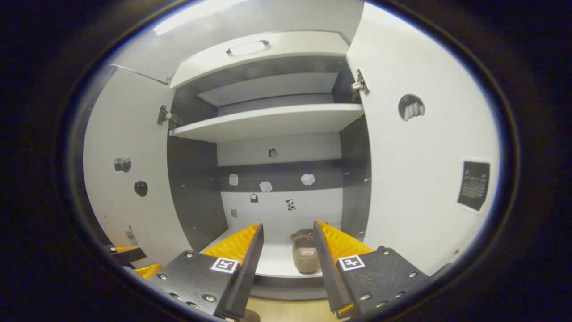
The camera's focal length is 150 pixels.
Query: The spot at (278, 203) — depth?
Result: 52.1 centimetres.
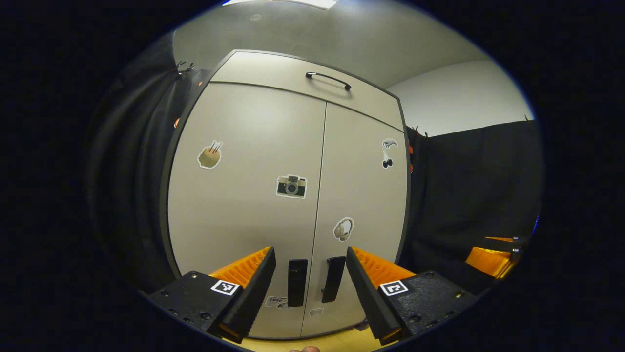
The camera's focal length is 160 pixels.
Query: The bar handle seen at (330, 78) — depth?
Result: 26.6 centimetres.
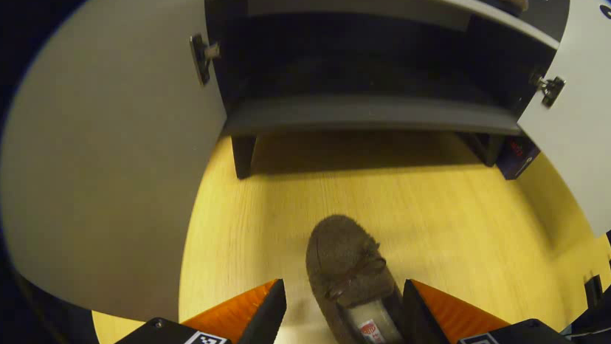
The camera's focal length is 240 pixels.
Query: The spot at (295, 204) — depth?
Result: 33.5 centimetres.
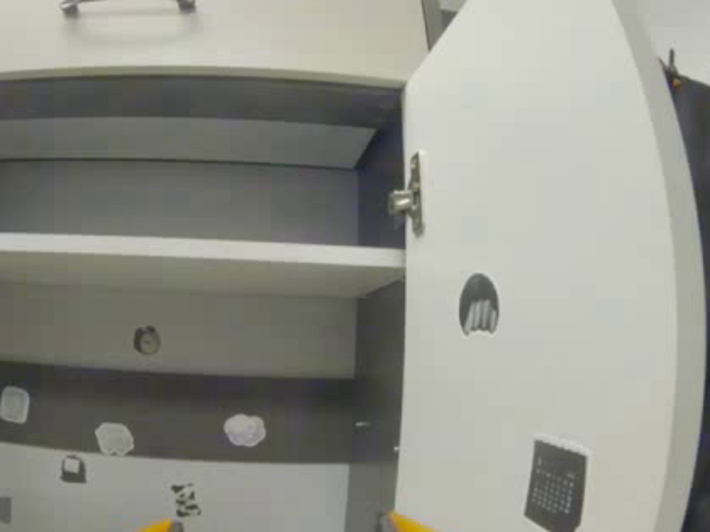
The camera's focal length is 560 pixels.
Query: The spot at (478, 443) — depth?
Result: 25.4 centimetres.
